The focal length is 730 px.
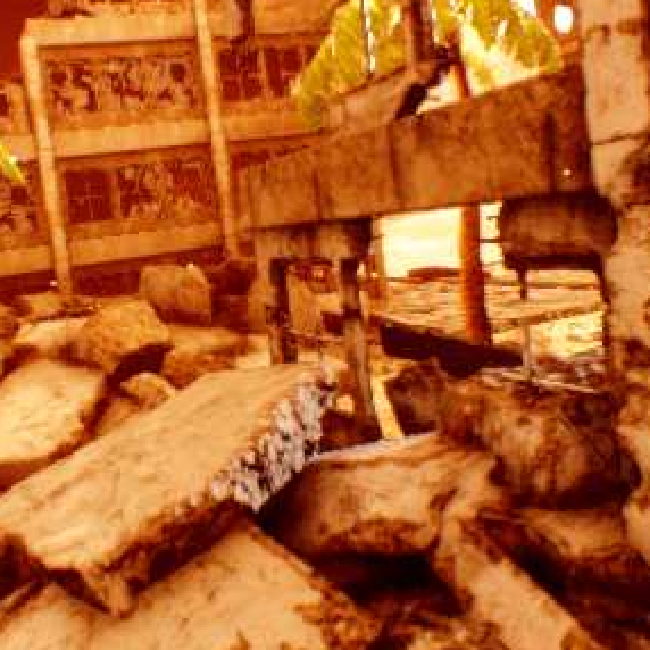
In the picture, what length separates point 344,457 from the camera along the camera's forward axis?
6.03 metres

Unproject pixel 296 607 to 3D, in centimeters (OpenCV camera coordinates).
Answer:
(-21, 170, 453)

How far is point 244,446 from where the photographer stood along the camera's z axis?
5491 mm

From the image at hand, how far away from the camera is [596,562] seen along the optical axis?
173 inches

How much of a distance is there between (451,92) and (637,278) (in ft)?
264

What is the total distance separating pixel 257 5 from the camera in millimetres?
21221

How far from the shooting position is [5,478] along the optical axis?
1107 cm

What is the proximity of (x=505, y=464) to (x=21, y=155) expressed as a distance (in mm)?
16803

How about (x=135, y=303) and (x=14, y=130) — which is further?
(x=14, y=130)

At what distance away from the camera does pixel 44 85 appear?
18.4 m

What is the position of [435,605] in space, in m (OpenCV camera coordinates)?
(0.63, 1.73, 4.83)

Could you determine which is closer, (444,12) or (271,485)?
(271,485)

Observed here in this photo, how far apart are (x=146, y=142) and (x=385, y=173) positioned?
51.1ft

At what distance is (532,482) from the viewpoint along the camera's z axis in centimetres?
492

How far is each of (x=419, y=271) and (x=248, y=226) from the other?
77.4 feet

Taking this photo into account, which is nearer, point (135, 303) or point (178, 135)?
point (135, 303)

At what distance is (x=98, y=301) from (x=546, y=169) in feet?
44.1

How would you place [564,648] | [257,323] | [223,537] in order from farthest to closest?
[257,323] > [223,537] > [564,648]

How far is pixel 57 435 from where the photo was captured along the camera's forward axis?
1148 centimetres

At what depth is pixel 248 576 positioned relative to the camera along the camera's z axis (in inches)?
188

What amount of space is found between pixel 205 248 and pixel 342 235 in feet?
48.9

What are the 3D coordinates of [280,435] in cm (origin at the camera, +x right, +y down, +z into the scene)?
(-38, 84, 567)

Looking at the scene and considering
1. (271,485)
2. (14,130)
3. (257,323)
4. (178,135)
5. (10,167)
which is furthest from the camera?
(178,135)
